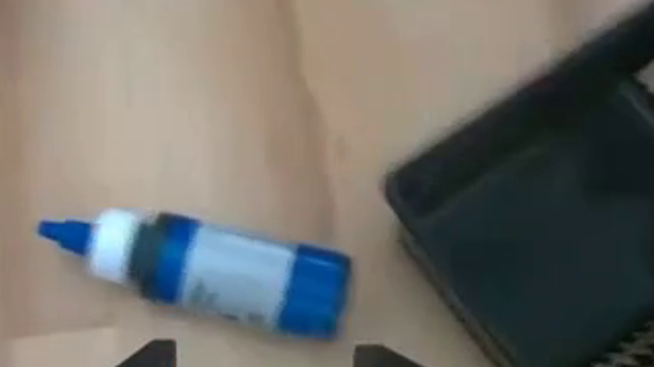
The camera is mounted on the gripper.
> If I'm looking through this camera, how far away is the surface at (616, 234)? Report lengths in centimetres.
29.6 cm from the camera.
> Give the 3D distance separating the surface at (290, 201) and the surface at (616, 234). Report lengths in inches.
It's about 5.3 in.
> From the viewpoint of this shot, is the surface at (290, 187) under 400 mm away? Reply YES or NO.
YES.
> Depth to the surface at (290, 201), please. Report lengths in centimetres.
It's roughly 28.0 cm from the lens.
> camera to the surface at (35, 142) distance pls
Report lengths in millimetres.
The surface at (35, 142) sits about 272 mm away.
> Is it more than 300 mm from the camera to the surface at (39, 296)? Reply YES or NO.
NO.
